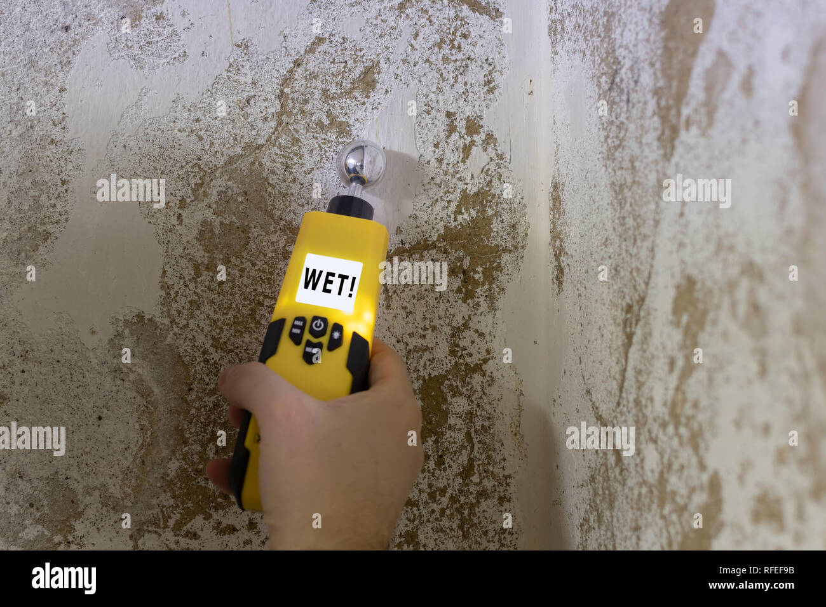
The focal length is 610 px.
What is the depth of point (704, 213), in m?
0.218
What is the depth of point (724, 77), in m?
0.211
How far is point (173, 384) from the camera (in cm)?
36.4
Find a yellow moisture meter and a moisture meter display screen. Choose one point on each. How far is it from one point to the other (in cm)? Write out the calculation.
Yellow moisture meter: at (324, 306), depth ~ 32.0 cm
Moisture meter display screen: at (329, 282), depth ~ 32.4 cm
Gap in the image plane ~ 1.3 cm
Depth gap = 32.4 - 32.0 = 0.4 cm
Straight-line distance = sqrt(gap in the image plane**2 + depth gap**2) = sqrt(1.3**2 + 0.4**2) = 1.4 cm
